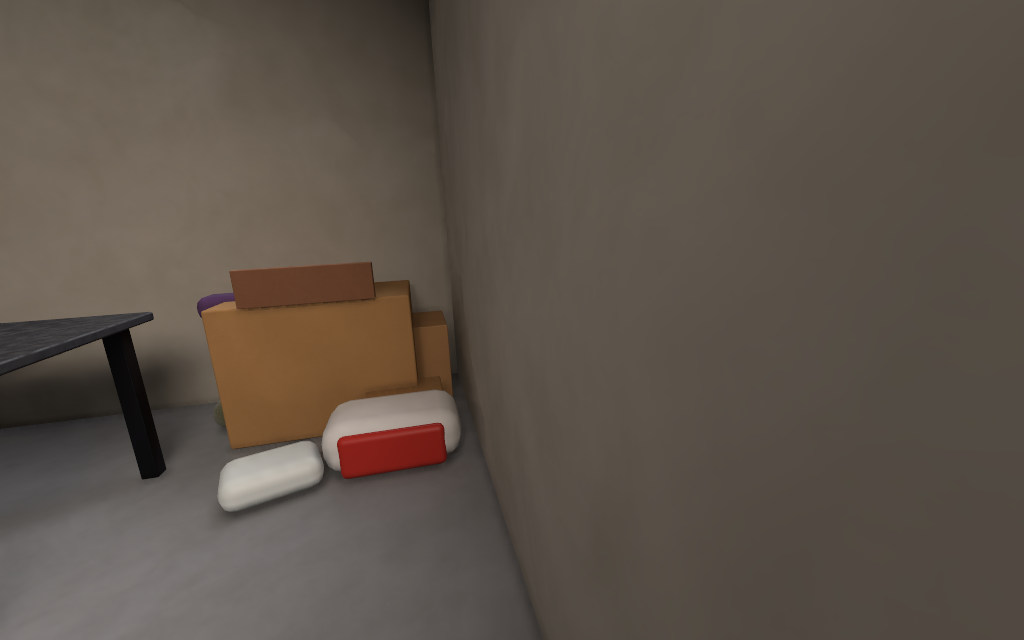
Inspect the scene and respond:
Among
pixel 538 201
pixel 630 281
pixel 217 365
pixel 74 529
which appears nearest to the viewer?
pixel 630 281

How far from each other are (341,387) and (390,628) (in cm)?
126.1

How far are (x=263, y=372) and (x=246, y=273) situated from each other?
0.494 metres

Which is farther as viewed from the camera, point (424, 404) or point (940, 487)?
point (424, 404)

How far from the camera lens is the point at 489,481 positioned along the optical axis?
1749 mm

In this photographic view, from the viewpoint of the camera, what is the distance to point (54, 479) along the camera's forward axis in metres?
1.904

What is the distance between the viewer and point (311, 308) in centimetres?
203.2

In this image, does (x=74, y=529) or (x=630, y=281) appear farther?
(x=74, y=529)

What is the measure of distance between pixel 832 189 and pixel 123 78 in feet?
10.734

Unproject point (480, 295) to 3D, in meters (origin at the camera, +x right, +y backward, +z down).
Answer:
(-0.120, -1.579, -0.094)

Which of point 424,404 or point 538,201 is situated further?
point 424,404

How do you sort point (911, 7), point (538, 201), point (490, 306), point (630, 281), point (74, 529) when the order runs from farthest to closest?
point (74, 529) → point (490, 306) → point (538, 201) → point (630, 281) → point (911, 7)

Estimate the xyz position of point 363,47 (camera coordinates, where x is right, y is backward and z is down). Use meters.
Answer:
(-0.883, -2.459, -1.621)

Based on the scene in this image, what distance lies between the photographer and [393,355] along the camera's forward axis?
217.6cm

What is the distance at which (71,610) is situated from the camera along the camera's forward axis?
1226mm

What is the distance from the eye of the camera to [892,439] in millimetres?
217

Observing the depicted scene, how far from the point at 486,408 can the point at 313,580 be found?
2.631 feet

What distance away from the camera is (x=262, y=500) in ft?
5.369

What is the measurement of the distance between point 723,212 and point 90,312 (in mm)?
3378

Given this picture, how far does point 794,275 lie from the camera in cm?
26.4

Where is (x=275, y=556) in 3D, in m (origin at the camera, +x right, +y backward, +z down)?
(-0.798, -1.396, 0.798)

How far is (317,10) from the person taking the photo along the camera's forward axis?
93.23 inches

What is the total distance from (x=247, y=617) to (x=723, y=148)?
1.595 m
